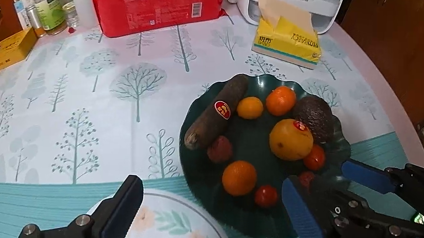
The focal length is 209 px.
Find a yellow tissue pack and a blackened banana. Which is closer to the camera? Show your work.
Yellow tissue pack: pixel (287, 39), depth ~ 34.7 cm
Blackened banana: pixel (216, 111), depth ~ 25.6 cm
Compare the depths: 25.6 < 34.7
Closer: blackened banana
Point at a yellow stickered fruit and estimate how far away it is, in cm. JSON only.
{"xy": [290, 139], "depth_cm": 22.5}
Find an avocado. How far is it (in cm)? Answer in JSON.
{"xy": [314, 116], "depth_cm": 24.6}
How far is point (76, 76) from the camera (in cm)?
33.1
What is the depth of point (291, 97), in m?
0.275
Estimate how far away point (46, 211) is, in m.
0.200
